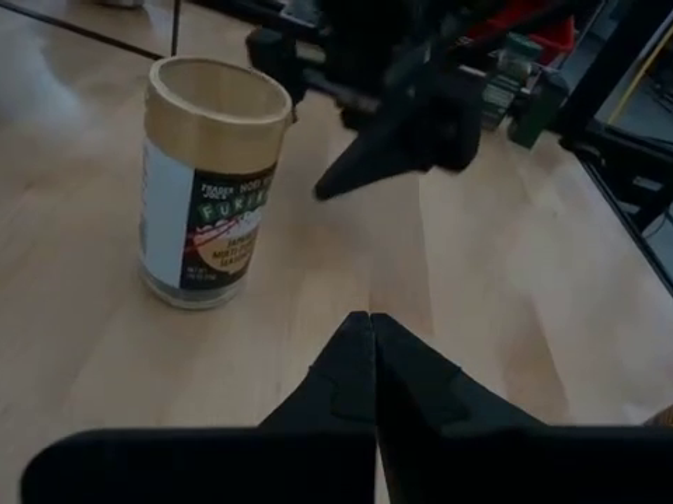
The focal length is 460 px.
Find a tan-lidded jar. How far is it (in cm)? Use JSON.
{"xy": [196, 168], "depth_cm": 18.7}
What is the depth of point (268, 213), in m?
0.321
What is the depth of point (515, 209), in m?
0.442
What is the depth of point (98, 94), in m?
0.368
